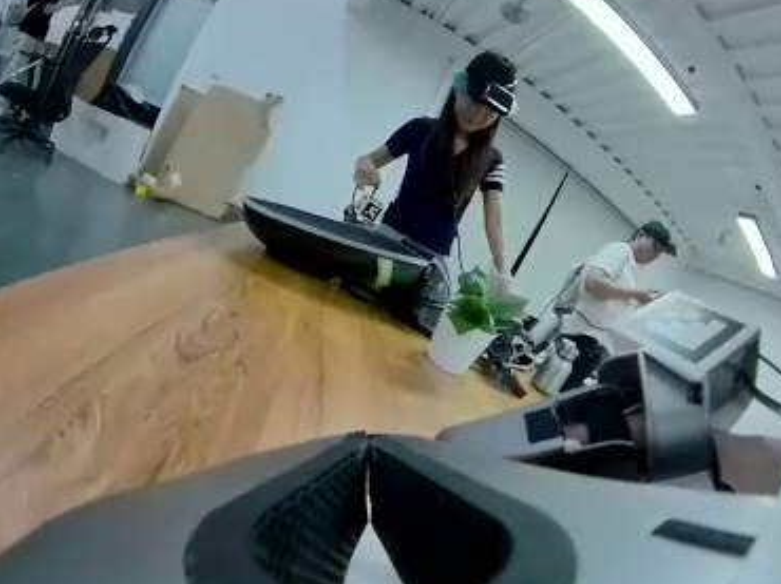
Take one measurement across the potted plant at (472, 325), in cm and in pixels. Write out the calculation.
Physical size ≈ 9.8 cm
Edge pixels: (445, 306), (490, 339)
Size in the image = √((490 - 445)² + (339 - 306)²) = 56 px
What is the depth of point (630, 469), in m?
0.12
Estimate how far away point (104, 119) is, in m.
2.21
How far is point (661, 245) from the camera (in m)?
1.57
